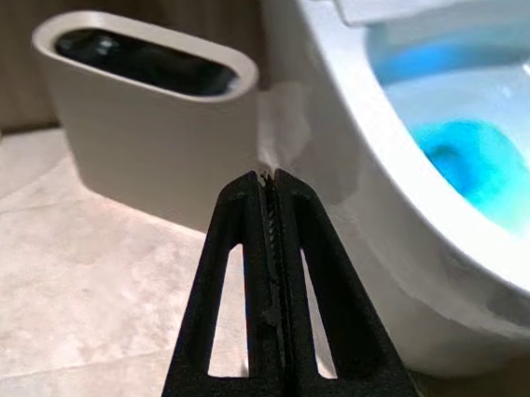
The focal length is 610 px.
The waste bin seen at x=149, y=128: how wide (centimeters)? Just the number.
32
